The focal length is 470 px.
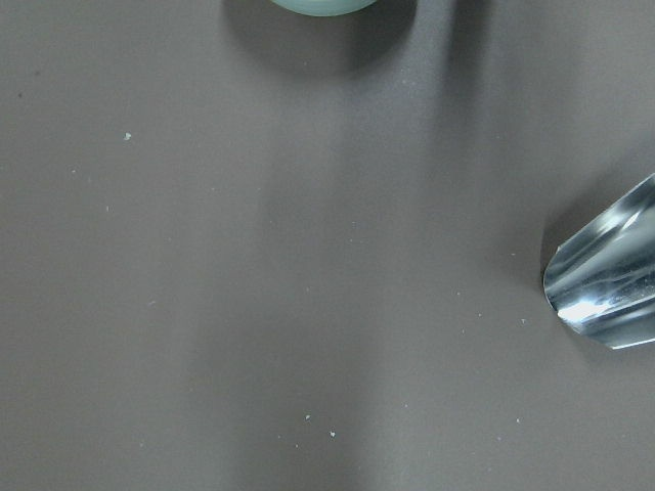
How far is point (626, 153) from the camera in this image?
12.04 inches

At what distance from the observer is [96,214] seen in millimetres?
328

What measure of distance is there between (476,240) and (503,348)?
71mm

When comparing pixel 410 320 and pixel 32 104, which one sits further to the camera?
pixel 32 104

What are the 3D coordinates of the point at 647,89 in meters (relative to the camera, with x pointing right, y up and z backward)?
(0.209, 0.101, -0.307)

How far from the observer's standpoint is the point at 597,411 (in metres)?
0.297

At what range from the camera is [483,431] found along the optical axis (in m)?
0.301

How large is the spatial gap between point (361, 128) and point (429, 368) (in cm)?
16.5

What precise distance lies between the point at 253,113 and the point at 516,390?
0.829ft

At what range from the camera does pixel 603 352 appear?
300mm

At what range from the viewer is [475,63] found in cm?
31.6

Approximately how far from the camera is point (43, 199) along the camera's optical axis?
1.087ft

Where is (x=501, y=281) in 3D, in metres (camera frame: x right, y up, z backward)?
(0.113, -0.025, -0.307)

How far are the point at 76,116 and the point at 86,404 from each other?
20.1 cm

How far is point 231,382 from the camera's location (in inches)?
12.40

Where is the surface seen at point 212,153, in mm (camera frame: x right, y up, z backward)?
(-79, 62, -325)

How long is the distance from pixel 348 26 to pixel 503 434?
289 mm

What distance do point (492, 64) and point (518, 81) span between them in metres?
0.020

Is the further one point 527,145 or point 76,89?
point 76,89

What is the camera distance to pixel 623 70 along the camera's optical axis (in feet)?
1.014
